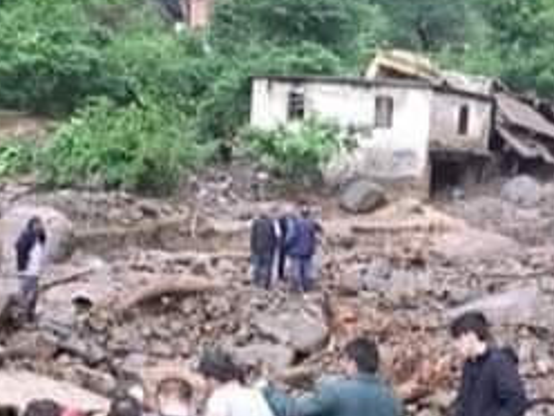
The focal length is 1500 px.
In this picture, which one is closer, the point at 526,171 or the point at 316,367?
the point at 316,367

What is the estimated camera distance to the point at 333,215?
3583 cm

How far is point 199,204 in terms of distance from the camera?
111ft

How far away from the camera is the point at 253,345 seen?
19644 mm

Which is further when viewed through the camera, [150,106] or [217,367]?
[150,106]

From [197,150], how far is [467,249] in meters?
8.96

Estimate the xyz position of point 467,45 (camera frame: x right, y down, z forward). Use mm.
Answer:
(8329, -7056, 65417)

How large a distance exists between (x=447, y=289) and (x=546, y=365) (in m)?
4.16

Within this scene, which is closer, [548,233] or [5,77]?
[548,233]

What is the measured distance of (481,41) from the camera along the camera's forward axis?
6510 centimetres

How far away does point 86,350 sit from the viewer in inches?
709

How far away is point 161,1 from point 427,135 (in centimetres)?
2746

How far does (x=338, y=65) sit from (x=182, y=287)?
1049 inches

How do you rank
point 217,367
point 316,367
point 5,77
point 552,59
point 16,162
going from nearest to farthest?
point 217,367
point 316,367
point 16,162
point 5,77
point 552,59

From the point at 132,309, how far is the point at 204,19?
135 feet

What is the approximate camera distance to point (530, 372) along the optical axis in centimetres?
1951

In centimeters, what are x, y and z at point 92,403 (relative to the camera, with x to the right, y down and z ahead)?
(-192, 204, 1564)

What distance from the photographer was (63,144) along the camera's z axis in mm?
34699

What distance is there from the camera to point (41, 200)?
30.9 metres

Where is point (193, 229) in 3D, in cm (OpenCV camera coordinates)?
(-172, 44, 3080)

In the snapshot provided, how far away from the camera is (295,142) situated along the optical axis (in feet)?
123

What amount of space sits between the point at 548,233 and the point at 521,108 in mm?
9262

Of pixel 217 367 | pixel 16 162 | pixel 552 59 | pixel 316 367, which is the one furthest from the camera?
pixel 552 59
